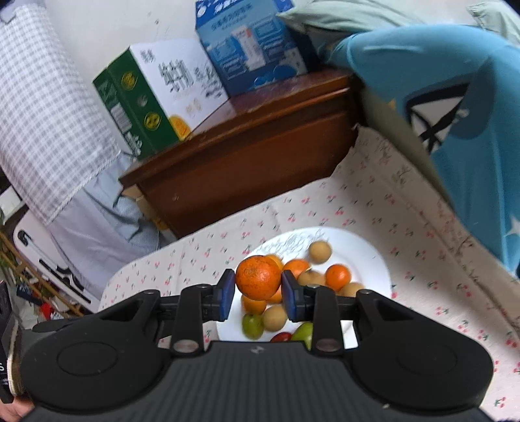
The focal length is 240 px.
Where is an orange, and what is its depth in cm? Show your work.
Location: (259, 276)
Opposite edges: (258, 255), (258, 300)
Size in pixels = 300 − 255 = 45 px
Physical size ≈ 2.7 cm
Distance from the camera = focal length × physical size ÷ size in pixels = 240 × 2.7 ÷ 45 = 14.4 cm
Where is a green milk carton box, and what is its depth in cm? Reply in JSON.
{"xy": [161, 88], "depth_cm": 35.5}
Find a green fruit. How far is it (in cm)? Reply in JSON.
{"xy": [252, 323], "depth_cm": 24.4}
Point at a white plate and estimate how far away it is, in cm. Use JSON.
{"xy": [353, 251], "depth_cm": 27.7}
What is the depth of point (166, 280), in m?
0.40
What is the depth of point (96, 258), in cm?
64.6
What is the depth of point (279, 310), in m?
0.24
